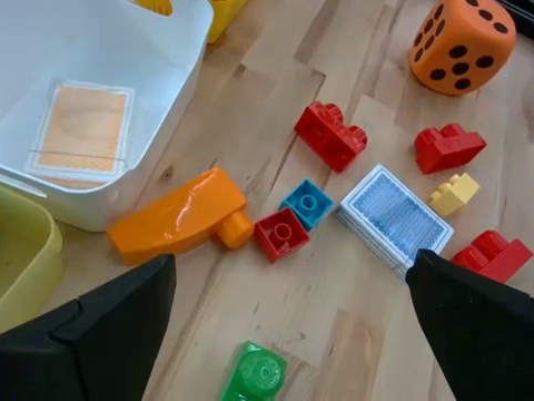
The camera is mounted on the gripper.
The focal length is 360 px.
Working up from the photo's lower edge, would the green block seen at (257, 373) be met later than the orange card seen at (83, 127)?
No.
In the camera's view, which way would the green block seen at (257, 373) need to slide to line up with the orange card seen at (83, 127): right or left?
Left.
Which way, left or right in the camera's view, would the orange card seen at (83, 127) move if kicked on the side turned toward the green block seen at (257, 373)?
Left.
